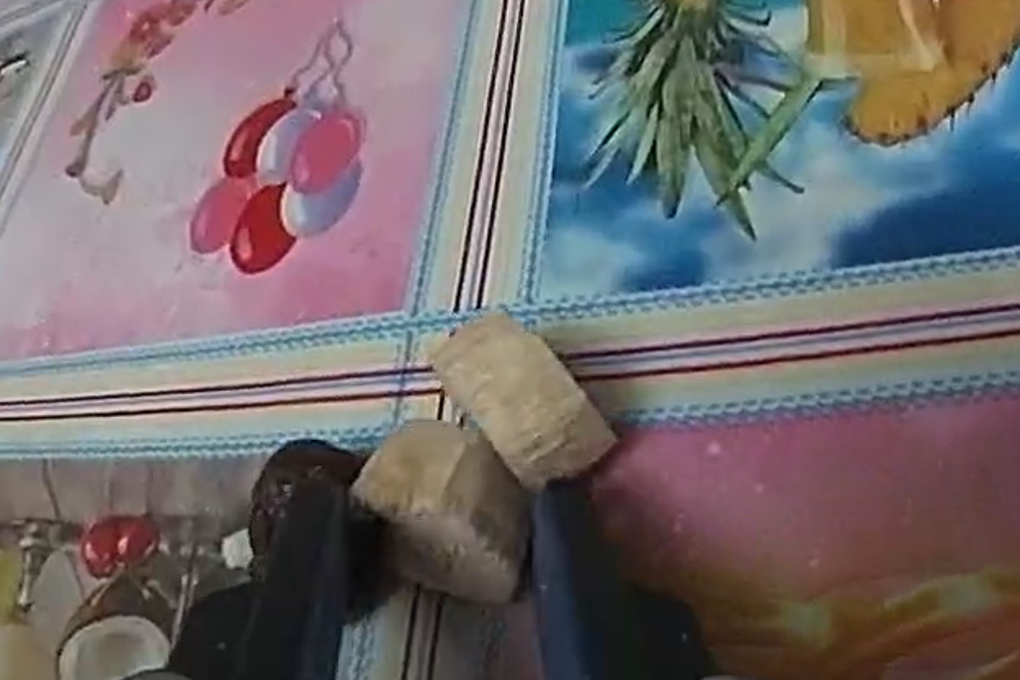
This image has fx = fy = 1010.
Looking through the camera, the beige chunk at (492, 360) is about 13 cm away.
